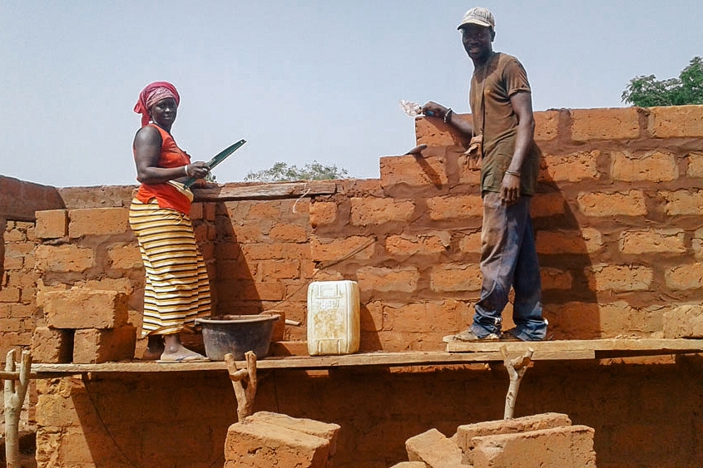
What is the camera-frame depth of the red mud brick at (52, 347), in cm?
402.0
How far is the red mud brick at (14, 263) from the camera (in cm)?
814.8
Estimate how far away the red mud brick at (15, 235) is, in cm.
808.6
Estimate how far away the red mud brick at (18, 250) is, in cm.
810.9
